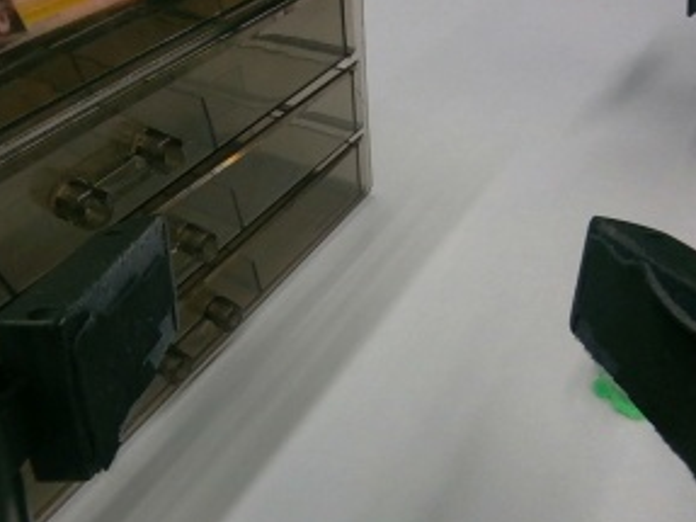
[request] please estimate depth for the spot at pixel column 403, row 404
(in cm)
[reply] 17.8 centimetres
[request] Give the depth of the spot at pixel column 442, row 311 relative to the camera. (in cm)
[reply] 20.5 centimetres
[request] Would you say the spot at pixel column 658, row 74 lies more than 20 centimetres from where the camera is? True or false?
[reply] true
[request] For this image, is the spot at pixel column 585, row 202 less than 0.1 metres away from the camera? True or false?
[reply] false
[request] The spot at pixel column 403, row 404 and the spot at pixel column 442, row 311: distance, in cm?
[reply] 4.3 centimetres
